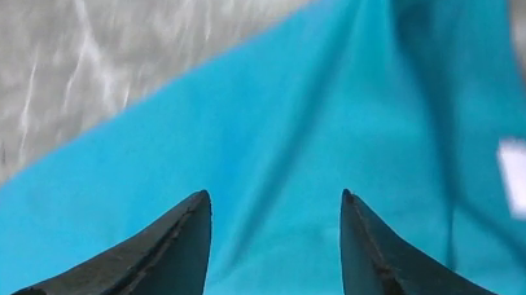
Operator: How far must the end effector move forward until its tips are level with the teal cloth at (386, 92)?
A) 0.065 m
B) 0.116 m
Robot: A) 0.065 m
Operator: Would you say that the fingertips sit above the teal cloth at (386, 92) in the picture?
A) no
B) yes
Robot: A) no
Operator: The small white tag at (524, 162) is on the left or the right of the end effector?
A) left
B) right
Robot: B) right
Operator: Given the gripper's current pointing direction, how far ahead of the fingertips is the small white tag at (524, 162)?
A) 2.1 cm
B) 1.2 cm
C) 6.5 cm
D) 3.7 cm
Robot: D) 3.7 cm
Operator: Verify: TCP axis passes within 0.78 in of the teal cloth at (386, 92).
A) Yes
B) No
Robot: B) No
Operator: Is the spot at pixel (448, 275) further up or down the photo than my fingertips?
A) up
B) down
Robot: B) down
